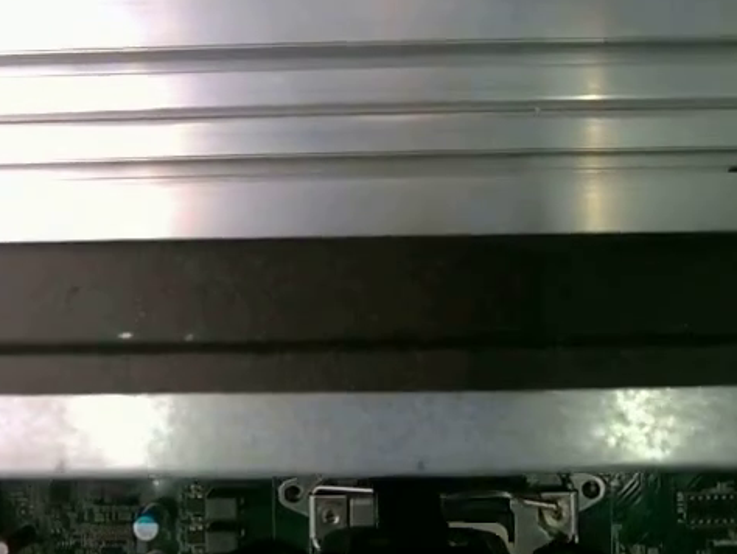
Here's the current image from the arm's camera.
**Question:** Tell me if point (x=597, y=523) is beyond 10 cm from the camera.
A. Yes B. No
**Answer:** A. Yes

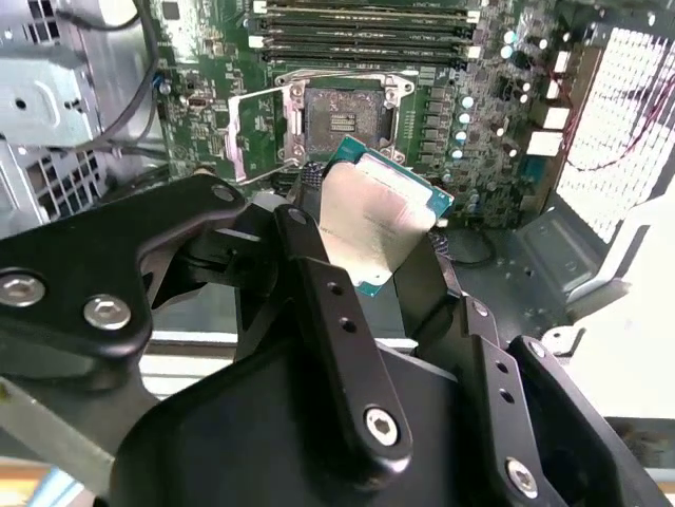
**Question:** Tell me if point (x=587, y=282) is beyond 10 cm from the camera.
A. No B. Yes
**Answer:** B. Yes

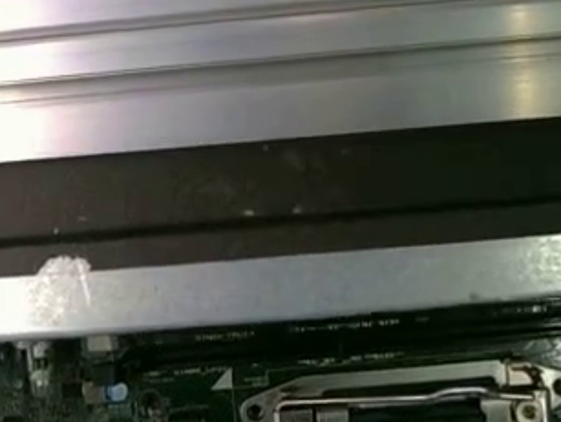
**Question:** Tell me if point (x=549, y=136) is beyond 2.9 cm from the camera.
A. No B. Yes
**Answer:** B. Yes

